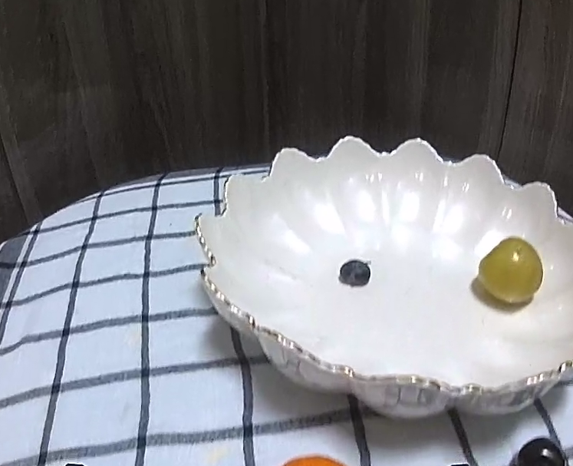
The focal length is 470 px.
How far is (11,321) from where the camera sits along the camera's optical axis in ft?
1.032

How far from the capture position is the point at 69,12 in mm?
451

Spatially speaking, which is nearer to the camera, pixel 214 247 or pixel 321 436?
pixel 321 436

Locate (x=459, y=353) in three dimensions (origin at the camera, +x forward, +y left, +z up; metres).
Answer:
(0.281, -0.112, -0.073)

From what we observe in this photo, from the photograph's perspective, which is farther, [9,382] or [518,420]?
[9,382]

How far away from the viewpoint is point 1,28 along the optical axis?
0.392 meters

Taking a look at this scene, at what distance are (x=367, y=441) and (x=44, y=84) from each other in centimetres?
47.6

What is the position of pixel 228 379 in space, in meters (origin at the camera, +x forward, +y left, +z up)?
(0.273, 0.035, -0.088)

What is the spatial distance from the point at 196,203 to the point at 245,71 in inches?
13.48

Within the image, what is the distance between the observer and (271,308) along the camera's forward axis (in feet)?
1.023

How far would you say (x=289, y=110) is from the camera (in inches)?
29.92

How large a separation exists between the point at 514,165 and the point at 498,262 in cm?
31.8

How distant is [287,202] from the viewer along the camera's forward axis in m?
0.381

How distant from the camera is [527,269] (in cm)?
29.9

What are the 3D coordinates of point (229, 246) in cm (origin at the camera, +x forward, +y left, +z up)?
(32.0, 3.8, -0.9)

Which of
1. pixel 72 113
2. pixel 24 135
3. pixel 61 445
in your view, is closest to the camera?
pixel 61 445

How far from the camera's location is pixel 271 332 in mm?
209

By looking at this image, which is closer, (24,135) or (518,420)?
(518,420)

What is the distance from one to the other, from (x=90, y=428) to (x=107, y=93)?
0.423m

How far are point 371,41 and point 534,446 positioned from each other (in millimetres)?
554

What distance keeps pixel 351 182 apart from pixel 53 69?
1.133 ft

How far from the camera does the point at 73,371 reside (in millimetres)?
275

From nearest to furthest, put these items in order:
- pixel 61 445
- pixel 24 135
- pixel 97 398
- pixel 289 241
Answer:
1. pixel 61 445
2. pixel 97 398
3. pixel 289 241
4. pixel 24 135
